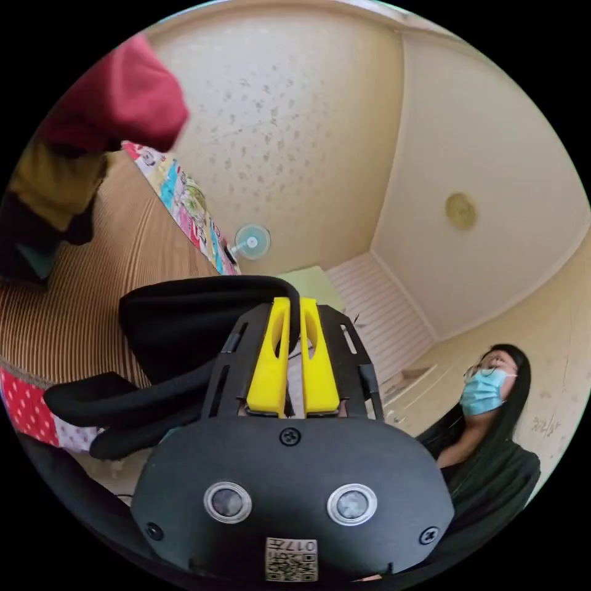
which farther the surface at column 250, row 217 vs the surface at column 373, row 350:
The surface at column 373, row 350
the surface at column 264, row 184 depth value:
138 cm
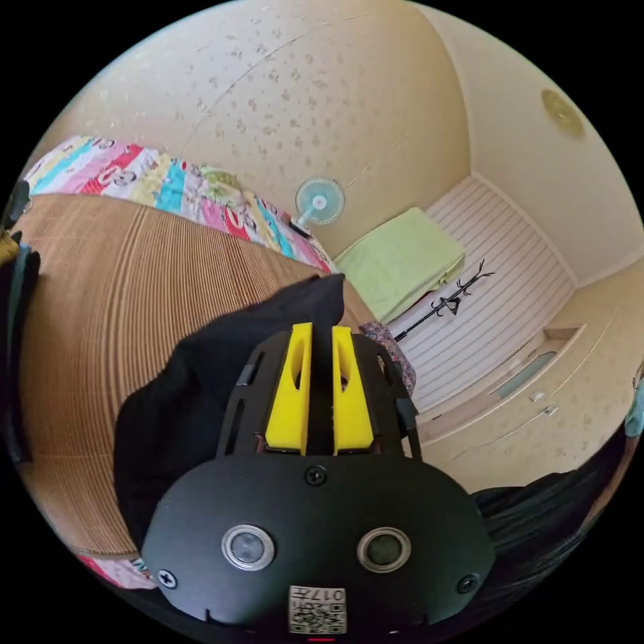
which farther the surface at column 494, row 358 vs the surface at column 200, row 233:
The surface at column 494, row 358
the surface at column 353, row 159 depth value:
118 cm
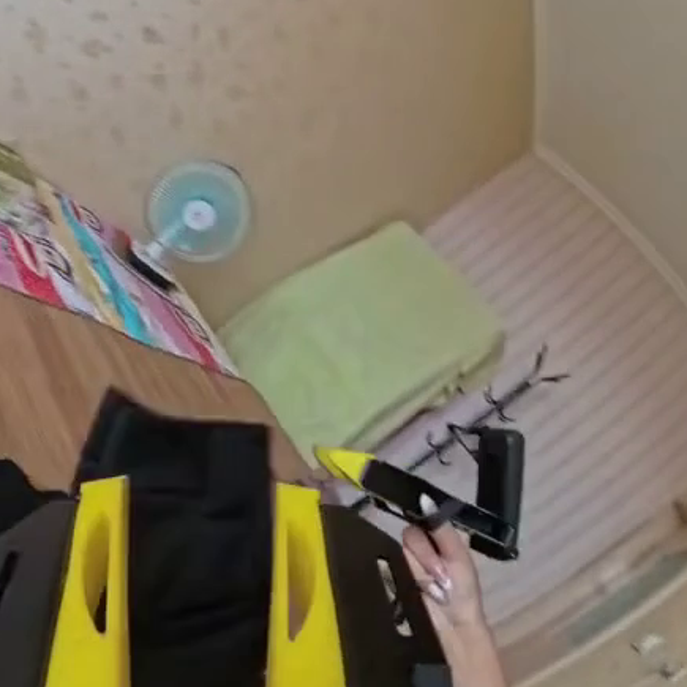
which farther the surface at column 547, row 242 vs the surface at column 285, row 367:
The surface at column 547, row 242
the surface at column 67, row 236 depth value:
106 cm
